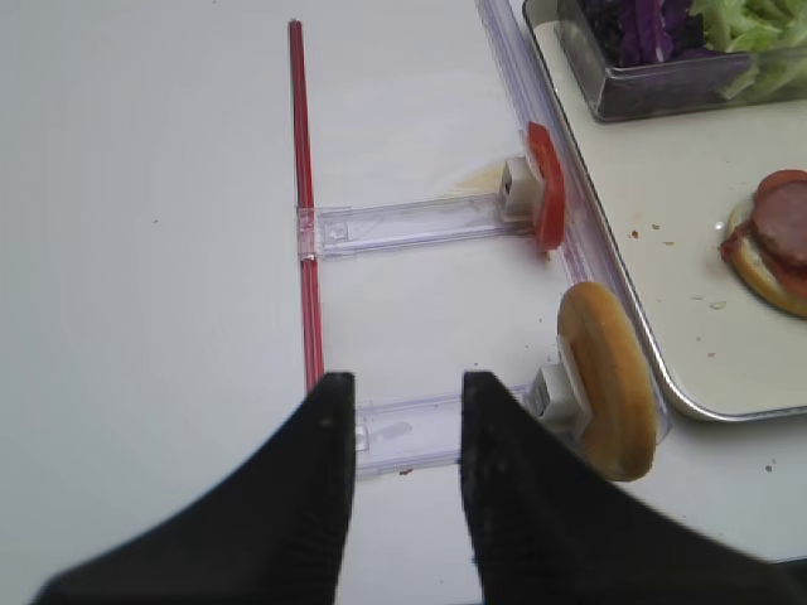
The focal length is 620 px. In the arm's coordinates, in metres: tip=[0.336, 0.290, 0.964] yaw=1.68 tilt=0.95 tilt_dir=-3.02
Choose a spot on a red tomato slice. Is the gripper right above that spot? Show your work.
Red tomato slice: pixel (550, 227)
Spot straight below the gripper: (412, 573)
Error right in the picture ≈ 0.084 m
Error up in the picture ≈ 0.175 m
Picture right, in the arm's axes = (cos(yaw), sin(yaw)) = (cos(1.68), sin(1.68)) = (-0.109, 0.994)
Picture up, in the arm's axes = (-sin(yaw), cos(yaw)) = (-0.994, -0.109)
Move = error right × picture right + error up × picture up = 0.084 × (-0.109, 0.994) + 0.175 × (-0.994, -0.109) = (-0.183, 0.064) m
New position = tip + move = (0.336, 0.290) + (-0.183, 0.064) = (0.153, 0.354) m
Distance to move = √((-0.183)² + 0.064²) = 0.194 m
Lined up (within 0.02 m)? 0.194 ≥ 0.02, so no
